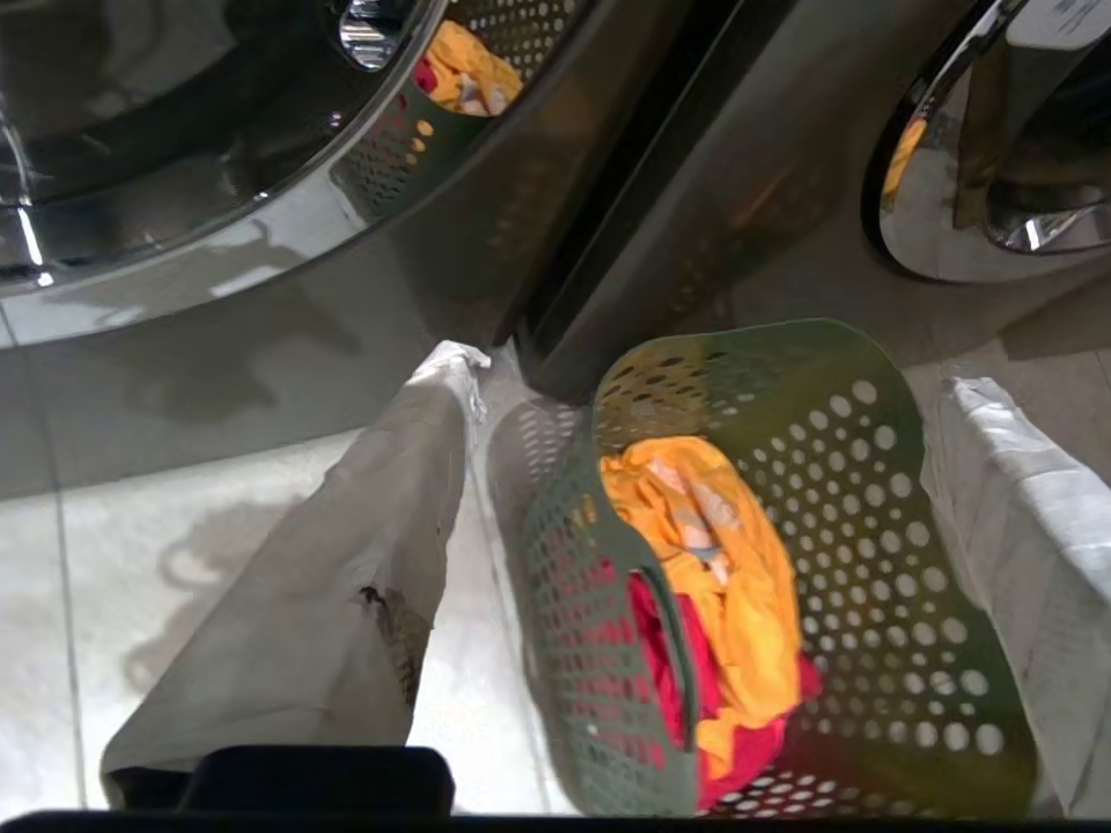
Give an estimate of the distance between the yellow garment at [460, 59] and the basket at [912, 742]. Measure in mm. Roughly 555 millimetres.
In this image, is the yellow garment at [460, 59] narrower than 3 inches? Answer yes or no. yes
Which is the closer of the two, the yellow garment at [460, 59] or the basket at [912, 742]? The yellow garment sits closer.
